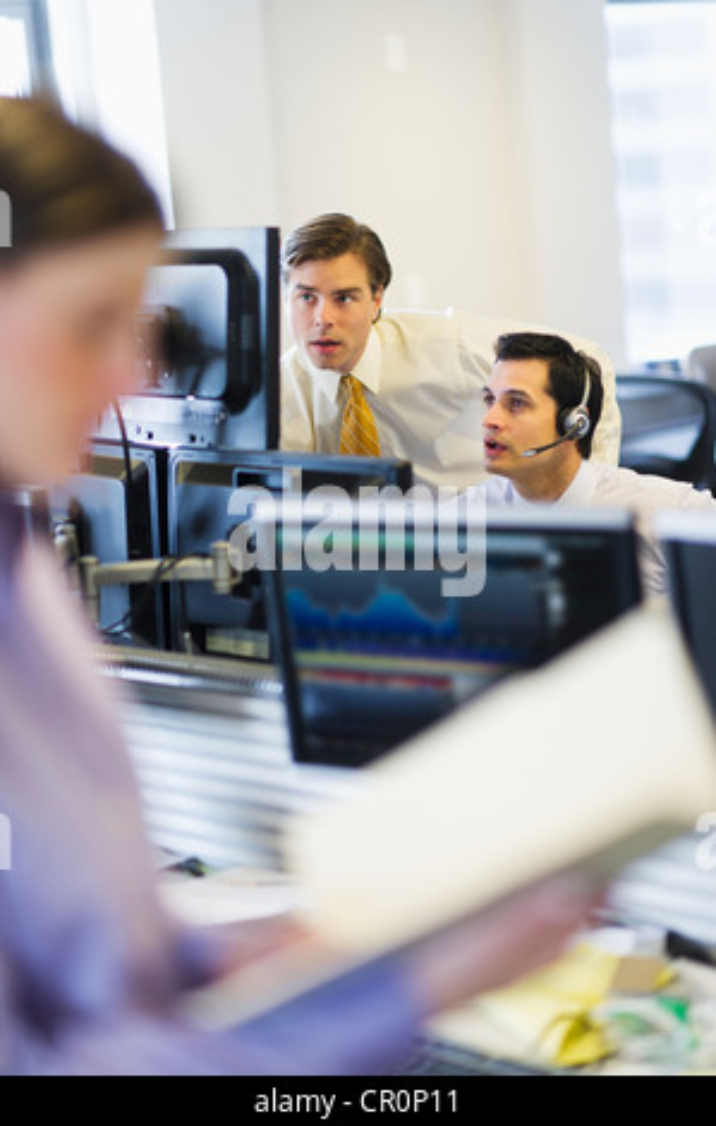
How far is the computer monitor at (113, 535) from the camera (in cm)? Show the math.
Edges: (113, 444), (112, 640)
Physical size: about 23.0 cm
Size in the image = sqrt((113 - 112)^2 + (640 - 444)^2) = 196 px
Focal length: about 2420 px
Depth = focal length * physical size / size in the image = 2420 * 23.0 / 196 = 284.0 cm
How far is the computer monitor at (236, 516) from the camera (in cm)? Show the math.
Edges: (168, 487), (411, 487)
Physical size: about 27.4 cm
Size in the image = 411 - 168 = 243 px
Depth = focal length * physical size / size in the image = 2420 * 27.4 / 243 = 272.9 cm
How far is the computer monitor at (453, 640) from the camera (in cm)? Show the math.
Edges: (274, 657), (643, 597)
Physical size: about 33.1 cm
Size in the image = sqrt((643 - 274)^2 + (657 - 597)^2) = 374 px
Depth = focal length * physical size / size in the image = 2420 * 33.1 / 374 = 214.2 cm
